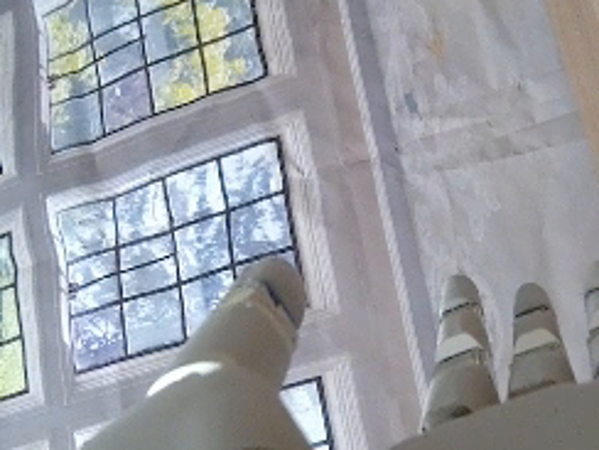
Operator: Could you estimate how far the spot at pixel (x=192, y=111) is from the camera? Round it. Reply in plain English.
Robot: 64 cm.
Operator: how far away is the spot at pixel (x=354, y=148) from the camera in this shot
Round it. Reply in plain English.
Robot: Maybe 56 cm.
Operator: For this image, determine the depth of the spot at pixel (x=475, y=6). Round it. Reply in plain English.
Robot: The camera is 53 cm from the spot at pixel (x=475, y=6).
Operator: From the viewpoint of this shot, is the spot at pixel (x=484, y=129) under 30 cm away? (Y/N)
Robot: N
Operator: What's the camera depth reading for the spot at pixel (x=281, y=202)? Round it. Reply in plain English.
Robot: Looks like 58 cm.
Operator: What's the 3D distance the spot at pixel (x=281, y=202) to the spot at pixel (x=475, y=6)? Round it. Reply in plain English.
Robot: Best guess: 27 cm.
